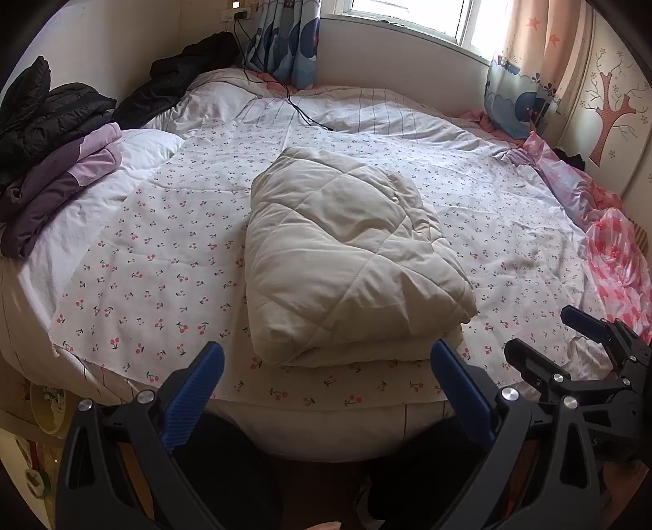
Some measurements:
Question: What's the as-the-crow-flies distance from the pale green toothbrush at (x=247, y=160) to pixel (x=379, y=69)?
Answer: This image doesn't seem to have a pale green toothbrush in it.

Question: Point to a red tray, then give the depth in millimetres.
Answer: There isn't a red tray in this view.

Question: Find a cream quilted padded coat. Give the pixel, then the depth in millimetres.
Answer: (x=346, y=261), 206 mm

